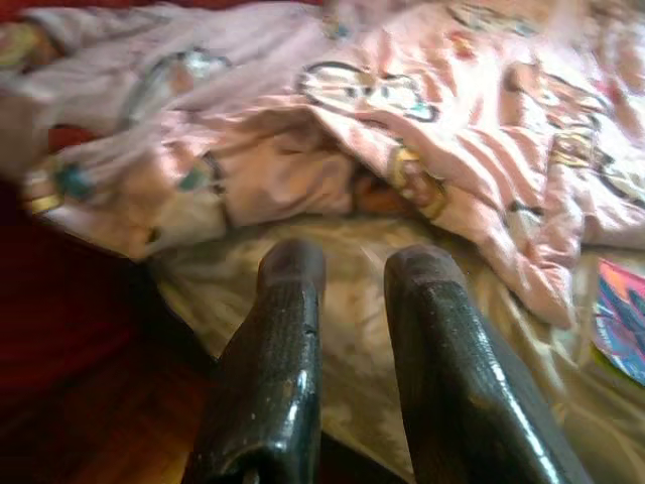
Q: Determine whether the surface at (359, 37) is positioned farther from the camera than the surface at (534, 143).
A: yes
Q: Is the surface at (134, 252) at less than 40 inches from the camera?
A: yes
Q: Depth estimate for the surface at (246, 139), please. I need it in inches. Leave out the unit.
A: 15.9
Q: Has the surface at (131, 58) got more than 38 inches of space between it and the camera?
A: no
Q: Roughly how far is the surface at (84, 241) from the surface at (134, 252) in the actual scene in inches? Leave out the unit.
A: 3.2
